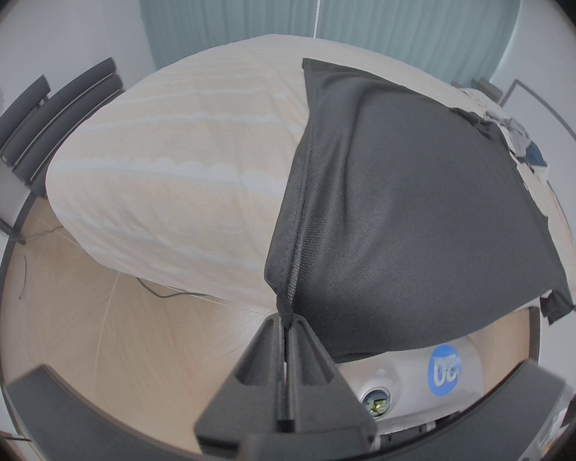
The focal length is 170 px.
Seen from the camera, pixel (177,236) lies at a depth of 133 mm.
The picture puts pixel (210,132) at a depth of 141 mm.
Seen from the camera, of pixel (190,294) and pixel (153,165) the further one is pixel (190,294).
